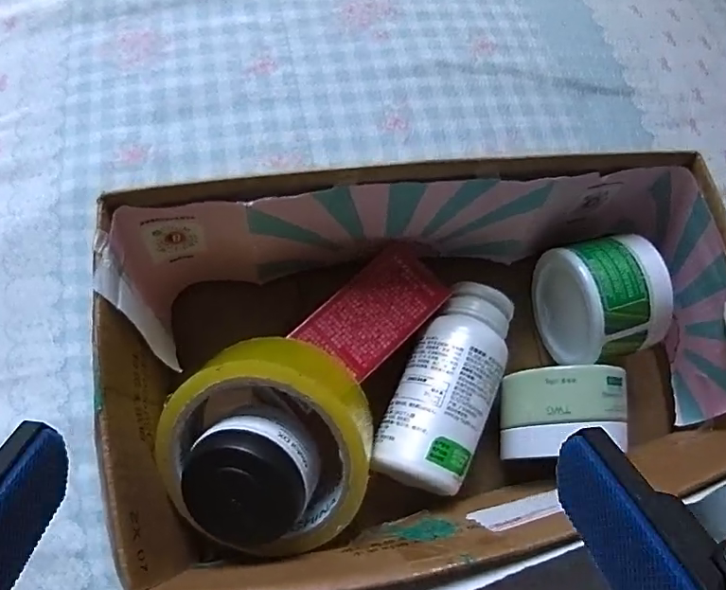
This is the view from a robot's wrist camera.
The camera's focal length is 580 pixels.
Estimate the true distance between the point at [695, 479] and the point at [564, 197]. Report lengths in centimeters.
My estimate is 15.5 cm.
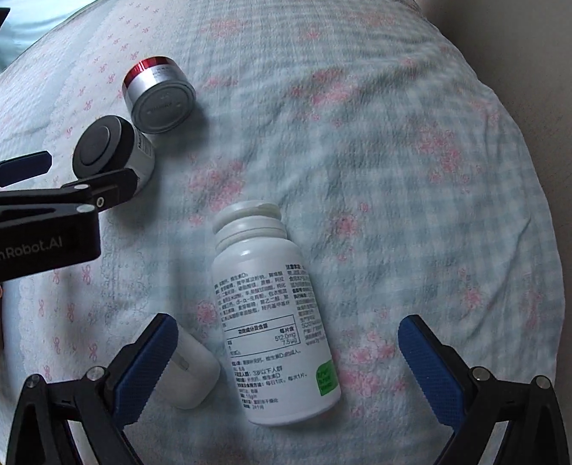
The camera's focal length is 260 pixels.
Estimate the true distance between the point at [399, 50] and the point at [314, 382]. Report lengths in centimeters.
My estimate is 28.5 cm.
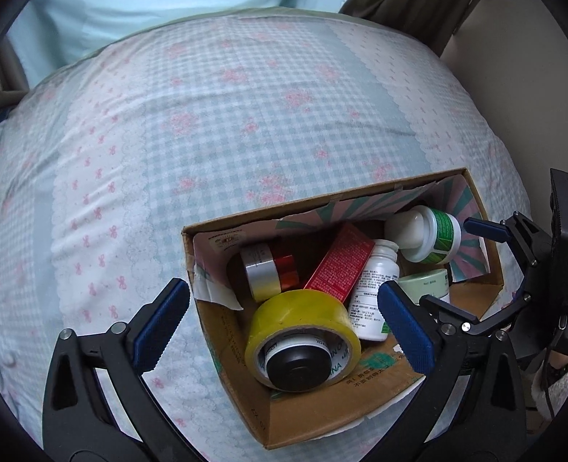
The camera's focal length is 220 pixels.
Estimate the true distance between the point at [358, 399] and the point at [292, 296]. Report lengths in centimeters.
My estimate is 10.7 cm.
